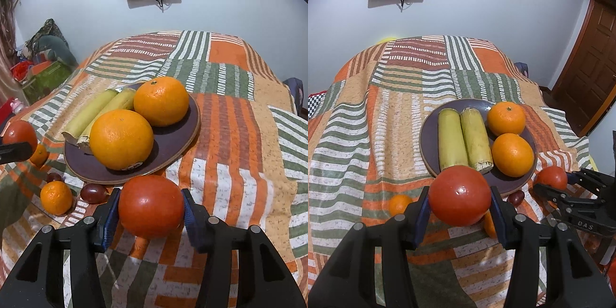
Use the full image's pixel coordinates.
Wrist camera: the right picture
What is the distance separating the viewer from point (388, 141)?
200 millimetres

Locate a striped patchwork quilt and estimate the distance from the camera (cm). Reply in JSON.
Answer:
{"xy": [342, 147], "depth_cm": 18.7}

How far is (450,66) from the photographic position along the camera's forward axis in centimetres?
35.5

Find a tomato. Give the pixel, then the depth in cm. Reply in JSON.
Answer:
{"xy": [459, 195], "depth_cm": 9.0}

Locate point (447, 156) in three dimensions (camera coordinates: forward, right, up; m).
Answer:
(0.176, -0.018, -0.003)

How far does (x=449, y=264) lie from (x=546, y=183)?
0.531 ft

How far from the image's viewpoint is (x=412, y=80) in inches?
11.61

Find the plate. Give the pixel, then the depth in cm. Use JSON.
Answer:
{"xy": [429, 144], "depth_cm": 20.8}

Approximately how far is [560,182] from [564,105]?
2.099 meters

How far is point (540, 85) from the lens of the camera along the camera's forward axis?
1.754 meters

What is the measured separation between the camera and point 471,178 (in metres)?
0.098

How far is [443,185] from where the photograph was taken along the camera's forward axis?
0.307 ft

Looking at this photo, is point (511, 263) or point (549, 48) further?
point (549, 48)

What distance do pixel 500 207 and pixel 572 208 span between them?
4.36 inches

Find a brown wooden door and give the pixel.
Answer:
(603, 70)

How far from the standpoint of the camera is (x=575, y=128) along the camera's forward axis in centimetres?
150.5

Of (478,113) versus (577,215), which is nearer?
(577,215)

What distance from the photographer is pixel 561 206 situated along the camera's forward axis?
13.6 centimetres

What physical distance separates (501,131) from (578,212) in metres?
0.162

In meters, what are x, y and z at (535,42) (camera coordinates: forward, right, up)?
(1.109, 0.820, 1.235)

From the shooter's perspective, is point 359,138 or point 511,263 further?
point 359,138
